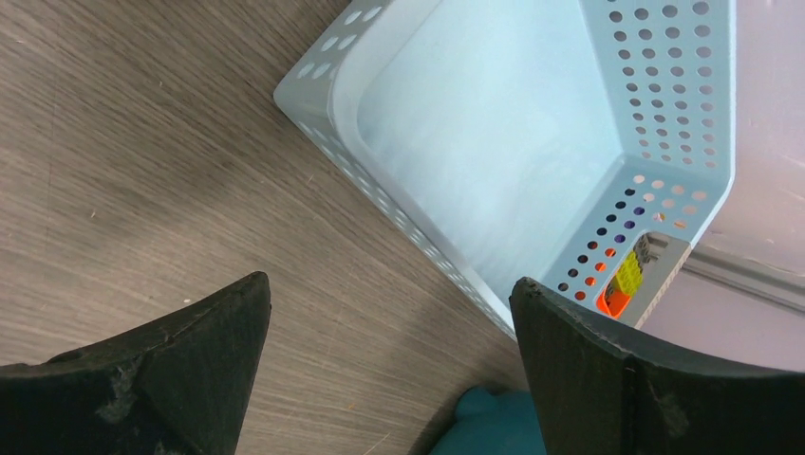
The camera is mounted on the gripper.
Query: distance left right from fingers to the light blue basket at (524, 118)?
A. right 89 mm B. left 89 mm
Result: A
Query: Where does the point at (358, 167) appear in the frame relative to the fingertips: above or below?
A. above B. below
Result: A
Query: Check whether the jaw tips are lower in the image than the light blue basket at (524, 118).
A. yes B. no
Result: A
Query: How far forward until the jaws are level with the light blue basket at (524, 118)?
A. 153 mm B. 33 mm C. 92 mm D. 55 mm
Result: A
